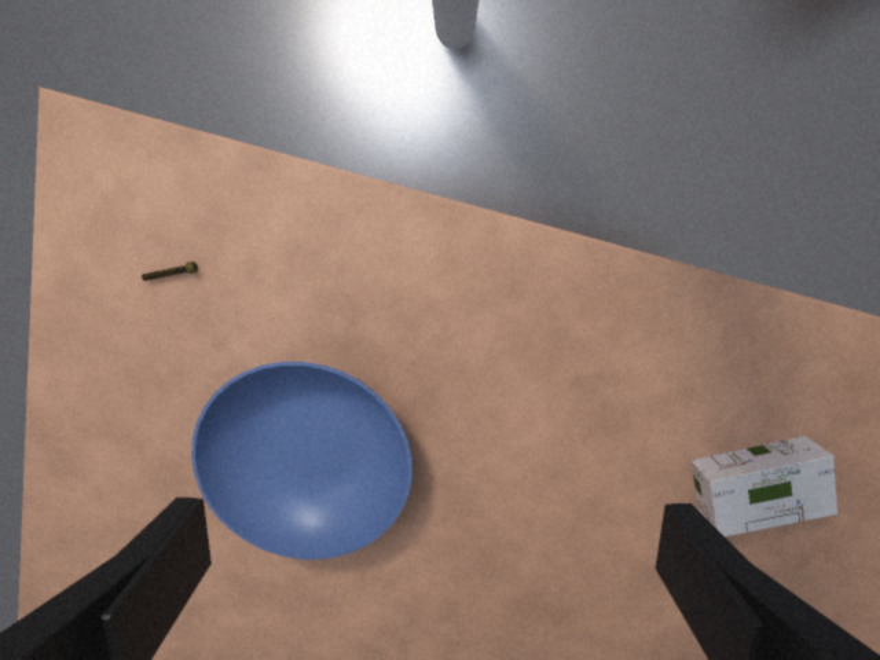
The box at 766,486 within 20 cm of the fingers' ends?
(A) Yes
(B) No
(B) No

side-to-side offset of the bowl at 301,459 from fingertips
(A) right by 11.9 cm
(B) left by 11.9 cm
(B) left by 11.9 cm

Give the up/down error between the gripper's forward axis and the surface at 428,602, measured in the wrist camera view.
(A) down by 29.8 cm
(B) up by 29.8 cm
(A) down by 29.8 cm

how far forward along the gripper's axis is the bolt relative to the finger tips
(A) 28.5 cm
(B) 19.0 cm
(A) 28.5 cm

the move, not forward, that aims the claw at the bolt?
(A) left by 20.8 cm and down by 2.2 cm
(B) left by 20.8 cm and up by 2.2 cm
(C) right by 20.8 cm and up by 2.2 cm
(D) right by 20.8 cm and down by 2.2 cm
(B) left by 20.8 cm and up by 2.2 cm

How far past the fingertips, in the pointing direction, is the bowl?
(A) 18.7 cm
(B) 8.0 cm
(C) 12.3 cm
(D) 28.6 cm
(D) 28.6 cm

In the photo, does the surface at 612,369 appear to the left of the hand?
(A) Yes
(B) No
(B) No

